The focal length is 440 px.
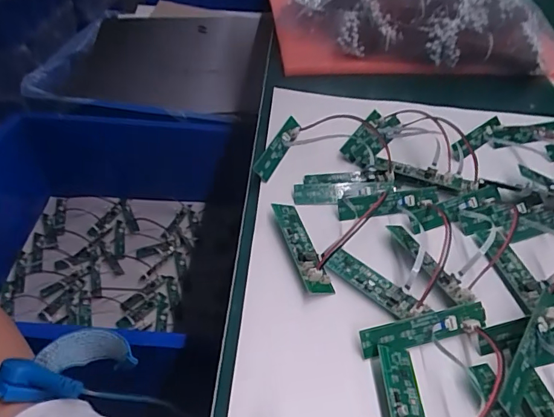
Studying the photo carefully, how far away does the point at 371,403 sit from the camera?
24.9 cm

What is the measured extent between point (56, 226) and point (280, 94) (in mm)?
559

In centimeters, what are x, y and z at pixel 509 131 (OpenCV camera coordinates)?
(23.2, -7.6, 44.6)

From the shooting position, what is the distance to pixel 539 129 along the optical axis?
1.478 ft

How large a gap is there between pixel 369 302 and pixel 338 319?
2.6 cm

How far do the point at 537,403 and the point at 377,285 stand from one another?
10.8cm

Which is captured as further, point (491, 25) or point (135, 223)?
point (135, 223)

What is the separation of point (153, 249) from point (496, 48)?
0.60 m

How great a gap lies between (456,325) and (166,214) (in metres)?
0.66

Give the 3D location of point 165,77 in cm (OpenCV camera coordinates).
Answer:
(-24.0, -28.2, 96.1)

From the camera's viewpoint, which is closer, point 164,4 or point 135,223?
point 135,223

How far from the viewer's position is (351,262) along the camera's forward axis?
0.32 m

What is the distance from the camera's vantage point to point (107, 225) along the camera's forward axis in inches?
32.07

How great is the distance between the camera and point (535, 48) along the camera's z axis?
539mm

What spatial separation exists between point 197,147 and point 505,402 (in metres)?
0.65

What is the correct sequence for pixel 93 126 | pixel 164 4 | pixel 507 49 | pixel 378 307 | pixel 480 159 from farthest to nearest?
pixel 164 4 > pixel 93 126 > pixel 507 49 > pixel 480 159 > pixel 378 307

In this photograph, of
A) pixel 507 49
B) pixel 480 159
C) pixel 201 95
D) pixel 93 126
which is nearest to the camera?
pixel 480 159

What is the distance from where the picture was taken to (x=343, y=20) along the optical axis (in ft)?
1.79

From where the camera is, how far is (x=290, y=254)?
31.4 cm

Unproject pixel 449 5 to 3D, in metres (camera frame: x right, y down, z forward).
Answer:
(0.202, -0.238, 0.527)

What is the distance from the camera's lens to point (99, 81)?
108.5cm

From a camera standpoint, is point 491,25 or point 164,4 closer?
point 491,25

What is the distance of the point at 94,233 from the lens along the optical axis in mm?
811
